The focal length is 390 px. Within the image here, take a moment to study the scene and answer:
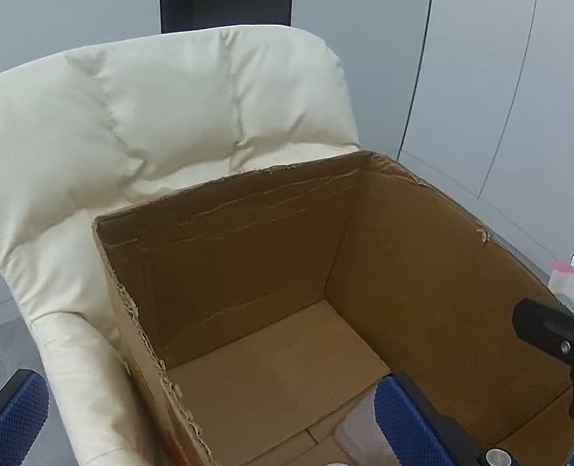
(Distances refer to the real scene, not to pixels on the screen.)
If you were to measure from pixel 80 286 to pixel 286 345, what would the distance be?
238mm

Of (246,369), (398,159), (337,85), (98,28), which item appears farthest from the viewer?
(398,159)

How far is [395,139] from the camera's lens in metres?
1.65

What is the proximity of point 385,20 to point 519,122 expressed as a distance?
0.61 metres

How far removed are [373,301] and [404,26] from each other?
1.25 m

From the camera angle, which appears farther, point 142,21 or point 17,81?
point 142,21

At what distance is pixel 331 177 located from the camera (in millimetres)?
371

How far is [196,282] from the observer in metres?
0.34

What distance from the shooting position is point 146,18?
70.2 cm

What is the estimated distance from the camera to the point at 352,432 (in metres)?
0.34

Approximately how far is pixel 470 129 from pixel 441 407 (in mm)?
1333

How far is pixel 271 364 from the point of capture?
1.363 feet

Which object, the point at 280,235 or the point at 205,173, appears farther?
the point at 205,173

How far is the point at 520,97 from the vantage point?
1.19 metres

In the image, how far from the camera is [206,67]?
440 millimetres

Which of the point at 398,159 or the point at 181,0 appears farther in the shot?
the point at 398,159

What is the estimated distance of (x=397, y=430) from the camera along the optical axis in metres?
0.10

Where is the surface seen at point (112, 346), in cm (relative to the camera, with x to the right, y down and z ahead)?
(-15.9, 10.5, 32.4)

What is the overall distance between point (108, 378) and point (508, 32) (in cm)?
155.0

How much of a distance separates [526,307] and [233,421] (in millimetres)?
300

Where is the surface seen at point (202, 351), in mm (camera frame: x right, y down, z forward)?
(-89, 129, 404)

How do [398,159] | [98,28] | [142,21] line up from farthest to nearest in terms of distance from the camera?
[398,159]
[142,21]
[98,28]

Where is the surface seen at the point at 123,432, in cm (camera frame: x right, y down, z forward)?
(-11.3, 14.3, 23.6)
